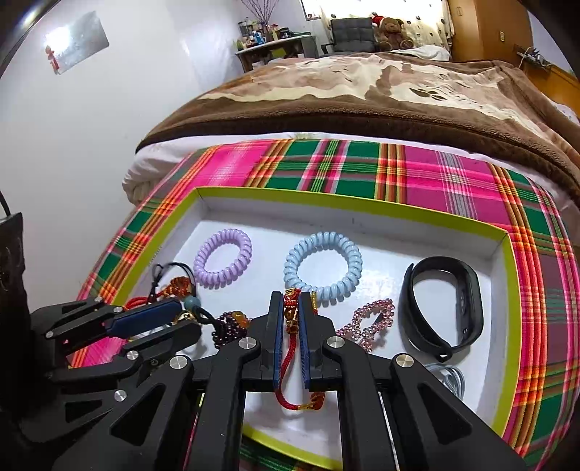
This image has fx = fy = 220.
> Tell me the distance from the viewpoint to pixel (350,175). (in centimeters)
about 20.8cm
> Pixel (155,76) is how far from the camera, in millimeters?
about 1027mm
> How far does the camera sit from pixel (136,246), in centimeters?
about 23.1cm
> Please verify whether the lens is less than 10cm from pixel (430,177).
no
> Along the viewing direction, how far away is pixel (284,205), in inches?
about 7.0in
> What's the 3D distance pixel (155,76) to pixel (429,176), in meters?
about 1.757m
